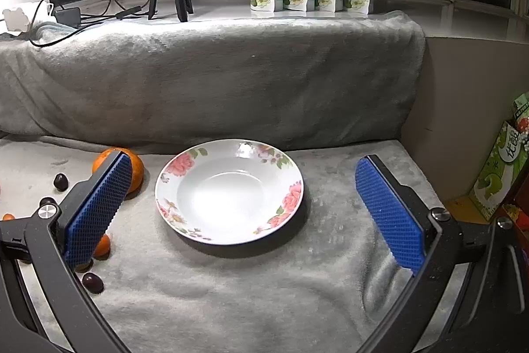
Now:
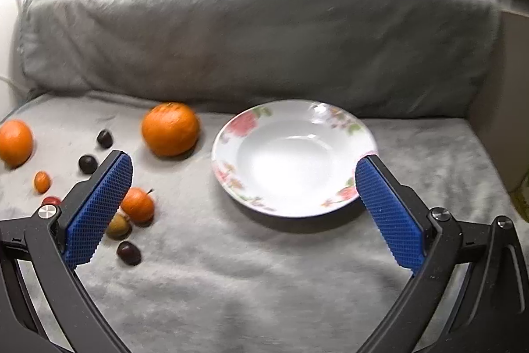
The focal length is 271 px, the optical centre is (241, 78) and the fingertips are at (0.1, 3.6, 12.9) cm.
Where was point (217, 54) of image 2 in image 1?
[153, 102]
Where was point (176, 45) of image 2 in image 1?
[116, 95]
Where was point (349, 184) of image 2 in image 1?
[278, 212]
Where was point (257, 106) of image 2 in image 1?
[193, 147]
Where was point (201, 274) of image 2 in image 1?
[155, 297]
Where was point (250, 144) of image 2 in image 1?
[189, 181]
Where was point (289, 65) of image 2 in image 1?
[220, 109]
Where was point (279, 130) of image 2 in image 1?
[214, 168]
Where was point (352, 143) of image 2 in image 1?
[281, 175]
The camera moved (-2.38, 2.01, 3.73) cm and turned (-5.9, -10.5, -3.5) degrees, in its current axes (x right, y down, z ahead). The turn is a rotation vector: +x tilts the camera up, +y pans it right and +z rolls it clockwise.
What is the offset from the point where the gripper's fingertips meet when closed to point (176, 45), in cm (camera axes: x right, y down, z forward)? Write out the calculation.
Match in image 1: (116, 95)
Lens distortion: too large to triangulate
Depth by eye ≈ 35.1 cm
Right of the camera ≈ -8.7 cm
Down from the camera ≈ -4.4 cm
From the fingertips = (right, down, depth) - fingertips = (-8.7, -4.4, 35.1) - (0.1, 3.6, 12.9) = (-8.8, -8.0, 22.2) cm
Between the fingers? no
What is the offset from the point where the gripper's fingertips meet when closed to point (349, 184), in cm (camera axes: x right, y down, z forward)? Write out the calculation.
Match in image 1: (278, 212)
Lens distortion: too large to triangulate
Depth by eye ≈ 23.8 cm
Right of the camera ≈ 10.7 cm
Down from the camera ≈ 10.5 cm
From the fingertips = (right, down, depth) - fingertips = (10.7, 10.5, 23.8) - (0.1, 3.6, 12.9) = (10.6, 6.9, 10.9) cm
Between the fingers? no
